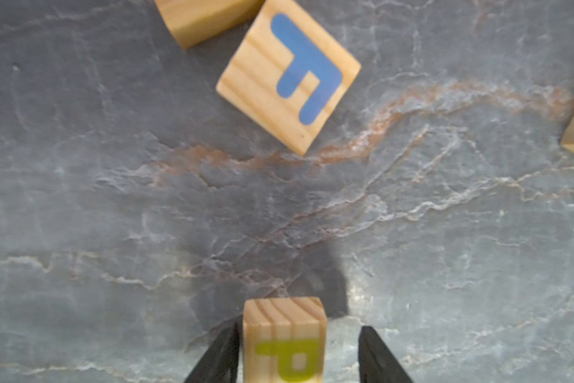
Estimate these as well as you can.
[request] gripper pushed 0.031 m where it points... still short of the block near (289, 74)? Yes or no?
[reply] No.
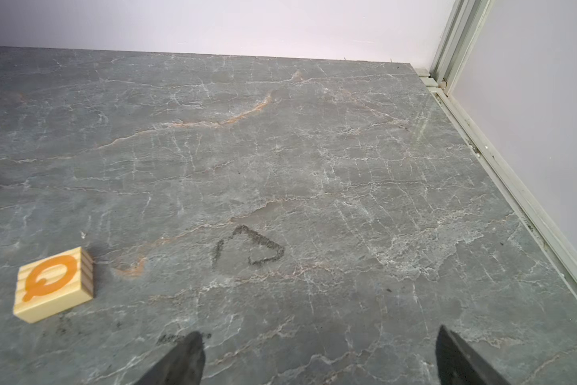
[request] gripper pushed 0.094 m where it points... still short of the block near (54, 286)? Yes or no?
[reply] No.
